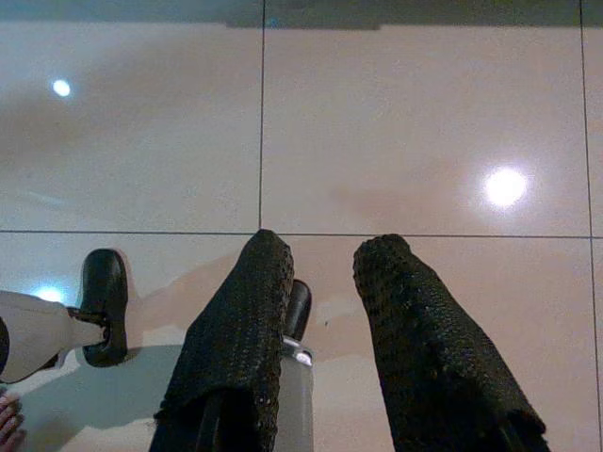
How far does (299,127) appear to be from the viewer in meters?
0.675

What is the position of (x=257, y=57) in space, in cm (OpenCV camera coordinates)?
(-7.5, -29.7, 68.4)

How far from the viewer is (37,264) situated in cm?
65.8

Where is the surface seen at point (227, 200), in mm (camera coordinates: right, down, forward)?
(-126, -39, 666)

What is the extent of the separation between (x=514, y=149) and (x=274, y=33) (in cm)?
47.7

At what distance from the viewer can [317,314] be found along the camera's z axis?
0.646m

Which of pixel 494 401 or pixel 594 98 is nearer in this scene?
pixel 494 401

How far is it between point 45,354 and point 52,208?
1.034 ft

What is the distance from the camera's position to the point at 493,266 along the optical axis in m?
0.655

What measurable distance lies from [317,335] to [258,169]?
30.3 centimetres

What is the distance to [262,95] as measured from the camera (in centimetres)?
68.0

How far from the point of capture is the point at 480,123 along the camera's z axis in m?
0.674

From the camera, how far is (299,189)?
0.667m

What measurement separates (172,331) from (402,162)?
1.620 ft

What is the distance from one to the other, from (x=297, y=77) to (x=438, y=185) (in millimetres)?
316

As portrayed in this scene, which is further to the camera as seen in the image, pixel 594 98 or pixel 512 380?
pixel 594 98

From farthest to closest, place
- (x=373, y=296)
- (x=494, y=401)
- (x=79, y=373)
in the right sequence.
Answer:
(x=79, y=373)
(x=373, y=296)
(x=494, y=401)

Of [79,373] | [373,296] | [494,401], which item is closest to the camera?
[494,401]

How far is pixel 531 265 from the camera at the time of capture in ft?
2.150

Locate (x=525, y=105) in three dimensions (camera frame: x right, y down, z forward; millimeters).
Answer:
(404, -209, 675)

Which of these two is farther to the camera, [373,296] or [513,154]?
[513,154]

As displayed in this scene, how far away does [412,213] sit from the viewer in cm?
66.2

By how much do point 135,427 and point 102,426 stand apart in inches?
2.21
